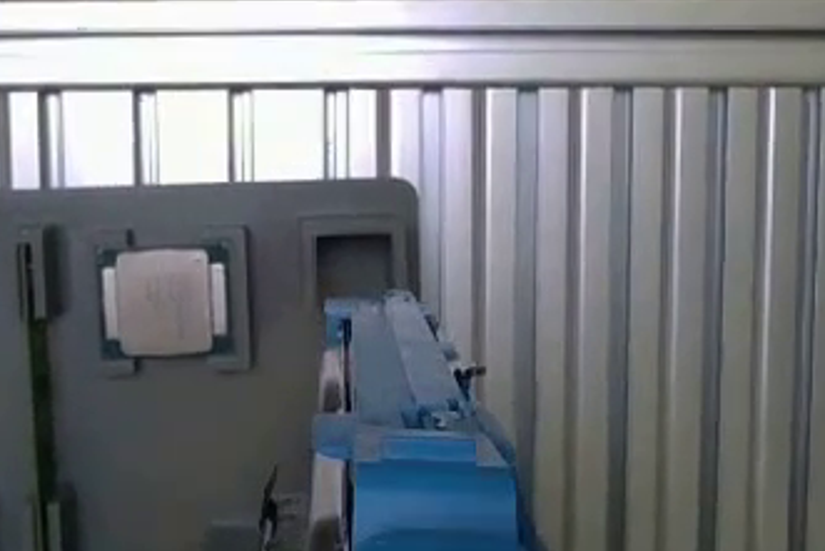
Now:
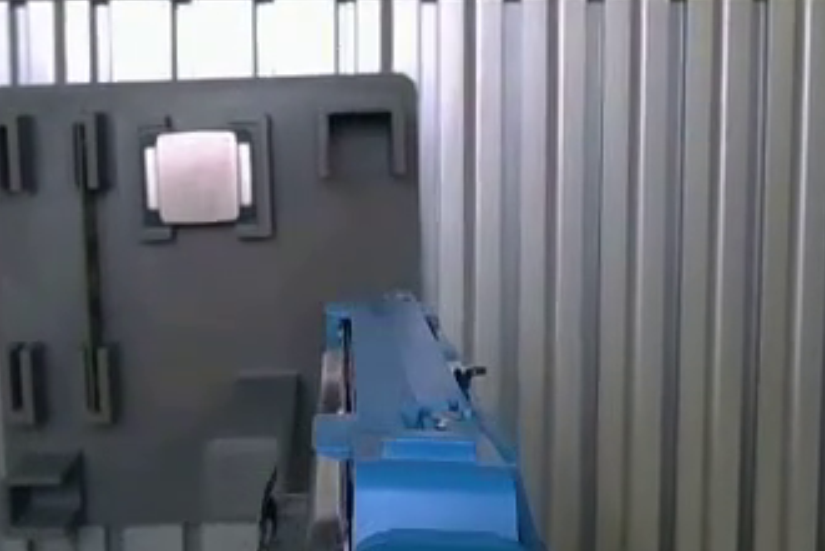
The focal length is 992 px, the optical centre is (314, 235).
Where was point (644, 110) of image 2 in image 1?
[679, 218]
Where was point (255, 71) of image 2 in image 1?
[231, 174]
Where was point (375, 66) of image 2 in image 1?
[370, 168]
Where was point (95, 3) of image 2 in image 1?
[45, 95]
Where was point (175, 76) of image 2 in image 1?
[139, 180]
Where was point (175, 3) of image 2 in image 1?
[138, 95]
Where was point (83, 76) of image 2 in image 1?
[31, 180]
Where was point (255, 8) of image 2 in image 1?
[231, 100]
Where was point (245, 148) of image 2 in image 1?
[219, 268]
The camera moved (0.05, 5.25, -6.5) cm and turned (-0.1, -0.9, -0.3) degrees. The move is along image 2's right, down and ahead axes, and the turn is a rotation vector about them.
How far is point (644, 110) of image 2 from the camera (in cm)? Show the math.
Same point in image 1: (679, 218)
Lens distortion: small
Without the rotation = (679, 218) rotated by (0.1, 0.9, 0.3) degrees = (697, 218)
Shift in y = 218 − 110 = 108 px
Pixels from centre = 218 − 235 = -17 px
Depth = (focal length × move down − pixels from centre × move ahead) ÷ shift = (992 × 5.25 − (-17) × (-6.5)) ÷ 108 = (5208 − 110.5) ÷ 108 = 5097.5 ÷ 108 = 47.2 cm
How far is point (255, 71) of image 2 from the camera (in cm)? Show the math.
Same point in image 1: (231, 174)
Lens distortion: small
Without the rotation = (231, 174) rotated by (0.1, 0.9, 0.3) degrees = (247, 172)
Shift in y = 172 − 71 = 101 px
Pixels from centre = 172 − 235 = -63 px
Depth = (focal length × move down − pixels from centre × move ahead) ÷ shift = (992 × 5.25 − (-63) × (-6.5)) ÷ 101 = (5208 − 409.5) ÷ 101 = 4798.5 ÷ 101 = 47.5 cm
